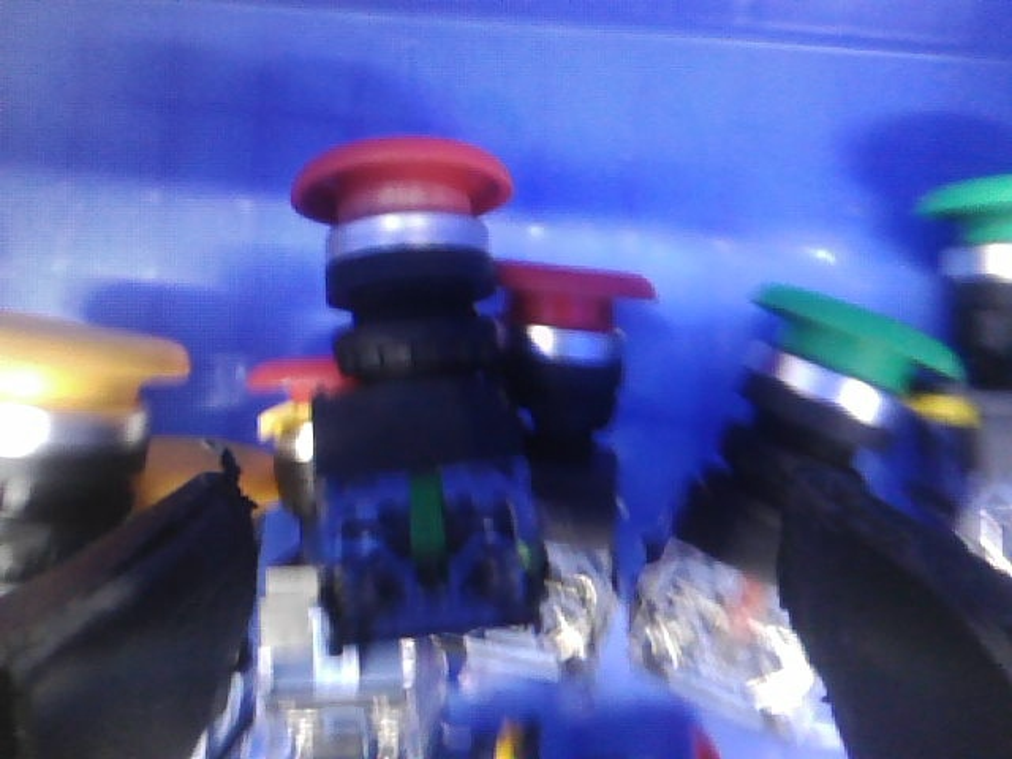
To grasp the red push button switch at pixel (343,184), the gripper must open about 11mm.
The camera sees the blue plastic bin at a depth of 168mm.
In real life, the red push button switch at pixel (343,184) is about 36mm long.
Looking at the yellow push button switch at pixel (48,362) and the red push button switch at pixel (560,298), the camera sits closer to the yellow push button switch.
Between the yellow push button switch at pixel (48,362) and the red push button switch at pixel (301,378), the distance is 41mm.
